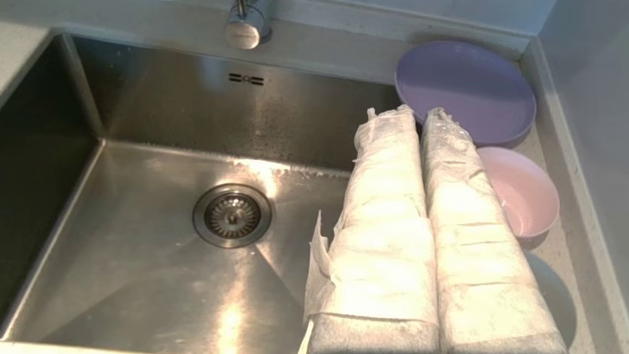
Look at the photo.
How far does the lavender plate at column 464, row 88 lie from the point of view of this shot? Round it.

Its depth is about 0.70 meters.

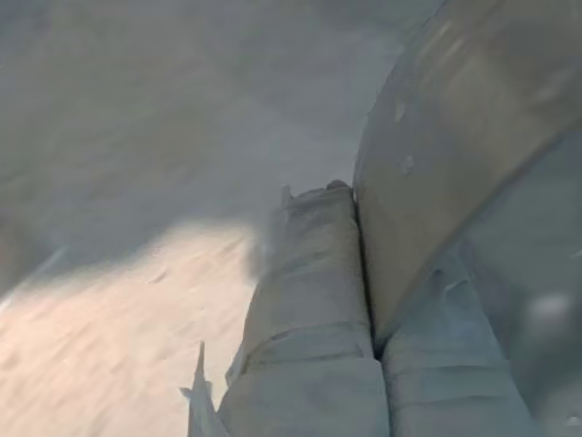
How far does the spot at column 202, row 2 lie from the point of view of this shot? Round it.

Its depth is about 0.18 meters.

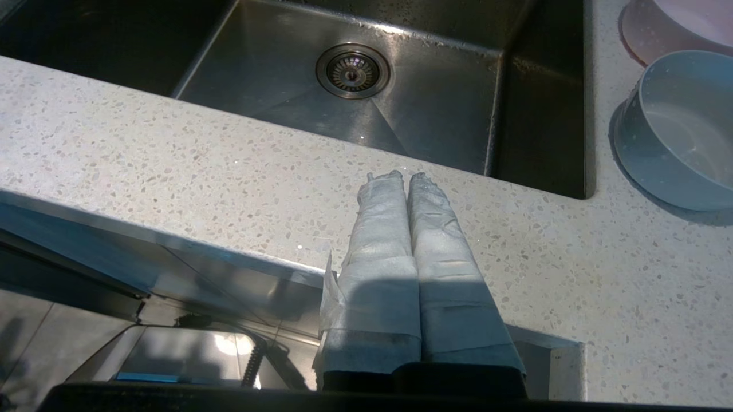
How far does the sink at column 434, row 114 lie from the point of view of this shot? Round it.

Its depth is about 0.59 meters.

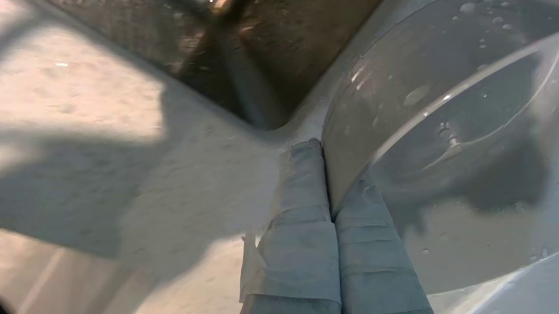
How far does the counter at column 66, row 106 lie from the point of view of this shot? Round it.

Its depth is about 0.16 meters.

